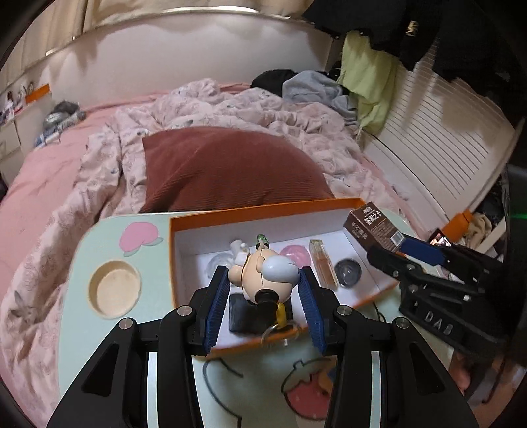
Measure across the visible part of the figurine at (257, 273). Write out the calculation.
Actual size ≈ 2.9 cm
Edge pixels: (243, 289), (277, 253)
Size in the image = √((277 − 243)² + (289 − 253)²) = 50 px
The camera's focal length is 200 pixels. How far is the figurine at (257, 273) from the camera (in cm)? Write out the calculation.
Distance = focal length × actual size / size in the image = 200 × 2.9 / 50 = 11.6 cm
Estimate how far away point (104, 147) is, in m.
0.41
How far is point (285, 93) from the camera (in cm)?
93.9
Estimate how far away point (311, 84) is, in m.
0.86
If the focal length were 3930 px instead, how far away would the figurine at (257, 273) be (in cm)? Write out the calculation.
Distance = focal length × actual size / size in the image = 3930 × 2.9 / 50 = 227.9 cm
